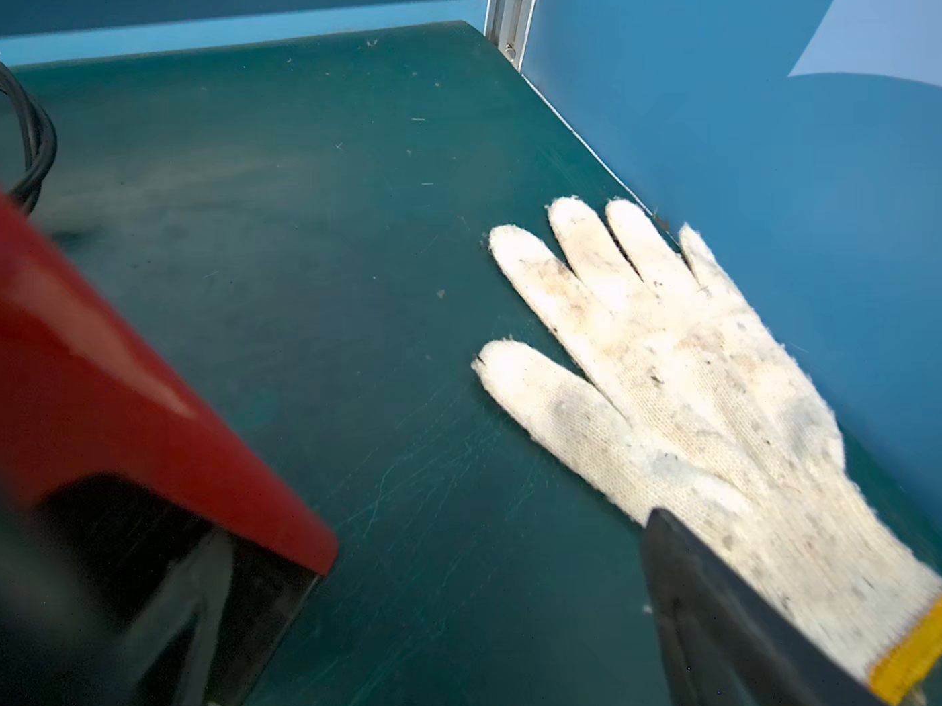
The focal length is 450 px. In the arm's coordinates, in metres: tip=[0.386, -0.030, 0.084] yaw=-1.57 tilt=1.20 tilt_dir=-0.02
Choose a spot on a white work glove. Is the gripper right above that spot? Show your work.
White work glove: at (676, 382)
Going straight down, the gripper lands at: (411, 629)
Gap right in the picture ≈ 0.127 m
Gap up in the picture ≈ 0.096 m
Picture right, in the arm's axes = (cos(yaw), sin(yaw)) = (cos(-1.57), sin(-1.57)) = (0.001, -1.000)
Picture up, in the arm's axes = (-sin(yaw), cos(yaw)) = (1.000, 0.001)
Move = gap right * picture right + gap up * picture up = 0.127 * (0.001, -1.000) + 0.096 * (1.000, 0.001) = (0.096, -0.127) m
Target = tip + move = (0.386, -0.030) + (0.096, -0.127) = (0.482, -0.157) m
Distance to move = sqrt(0.096^2 + (-0.127)^2) = 0.159 m
Lined up (within 0.02 m)? 0.159 >= 0.02, so no
